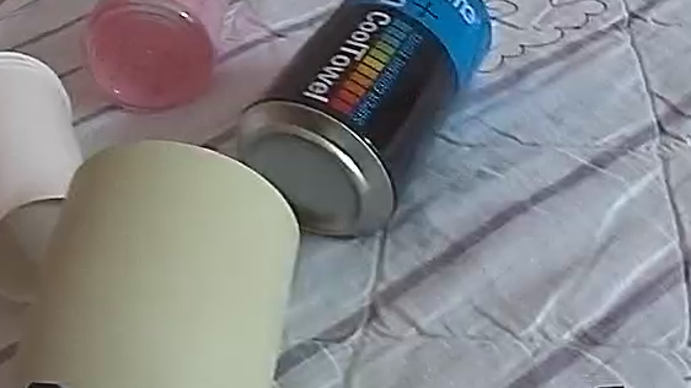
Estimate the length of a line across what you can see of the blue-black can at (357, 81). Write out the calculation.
Real size ~ 5.8 cm
Opposite edges: (309, 38), (425, 141)
Apparent size = sqrt((425 - 309)**2 + (141 - 38)**2) = 155 px
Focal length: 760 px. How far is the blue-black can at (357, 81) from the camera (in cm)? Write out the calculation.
Depth = focal length * real size / apparent size = 760 * 5.8 / 155 = 28.4 cm
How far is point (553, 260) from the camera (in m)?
0.25
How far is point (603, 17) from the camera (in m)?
0.36
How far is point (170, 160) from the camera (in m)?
0.22
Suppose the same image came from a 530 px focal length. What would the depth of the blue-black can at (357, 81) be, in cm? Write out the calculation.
Depth = focal length * real size / apparent size = 530 * 5.8 / 155 = 19.8 cm
